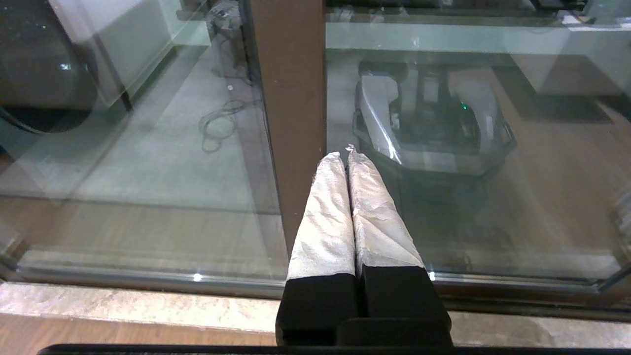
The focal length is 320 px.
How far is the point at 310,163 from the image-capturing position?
0.301 meters

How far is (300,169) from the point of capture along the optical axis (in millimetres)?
312

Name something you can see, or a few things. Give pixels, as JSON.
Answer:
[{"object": "brown meeting stile", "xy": [291, 97]}]
